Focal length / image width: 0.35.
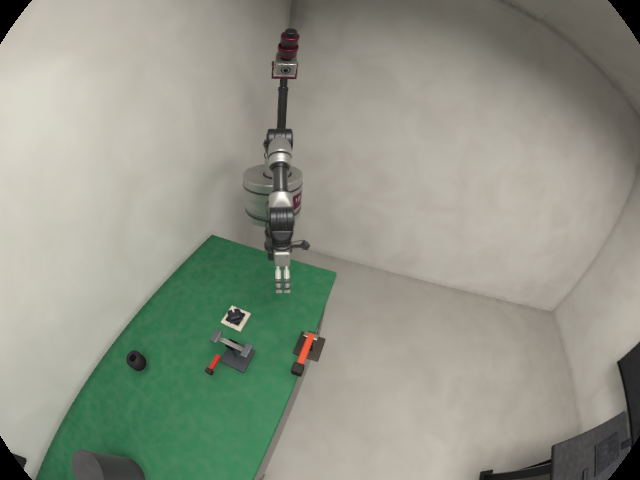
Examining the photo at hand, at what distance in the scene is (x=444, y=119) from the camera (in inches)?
55.75

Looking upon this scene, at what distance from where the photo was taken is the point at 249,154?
60.12 inches

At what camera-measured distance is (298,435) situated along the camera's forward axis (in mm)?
1117

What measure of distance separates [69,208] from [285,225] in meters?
0.797

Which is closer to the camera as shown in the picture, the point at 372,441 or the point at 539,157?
the point at 372,441

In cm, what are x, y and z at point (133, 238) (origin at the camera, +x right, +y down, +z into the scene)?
(-82.6, -0.7, 76.3)

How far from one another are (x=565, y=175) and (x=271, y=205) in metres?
2.564

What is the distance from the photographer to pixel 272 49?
4.097 feet

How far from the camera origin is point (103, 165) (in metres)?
0.527

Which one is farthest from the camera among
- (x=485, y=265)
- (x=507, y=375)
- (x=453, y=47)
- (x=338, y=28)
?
(x=485, y=265)

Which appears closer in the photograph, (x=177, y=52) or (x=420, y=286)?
(x=177, y=52)

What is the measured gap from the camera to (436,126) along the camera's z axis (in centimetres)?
147.3

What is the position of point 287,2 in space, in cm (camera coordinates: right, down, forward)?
(-26.1, -191.0, 108.0)

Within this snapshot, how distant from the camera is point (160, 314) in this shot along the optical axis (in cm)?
85.8

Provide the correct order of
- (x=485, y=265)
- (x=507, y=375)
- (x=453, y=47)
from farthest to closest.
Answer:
(x=485, y=265) → (x=507, y=375) → (x=453, y=47)

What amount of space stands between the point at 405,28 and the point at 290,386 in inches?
89.94

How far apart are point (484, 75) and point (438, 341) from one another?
91.37 inches

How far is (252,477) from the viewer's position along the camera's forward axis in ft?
1.370

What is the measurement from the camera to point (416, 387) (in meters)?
1.425

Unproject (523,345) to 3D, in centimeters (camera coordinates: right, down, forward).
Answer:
(231.9, 120.2, 162.6)

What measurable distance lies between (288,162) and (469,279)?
245.1cm

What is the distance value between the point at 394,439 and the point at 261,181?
6.242ft
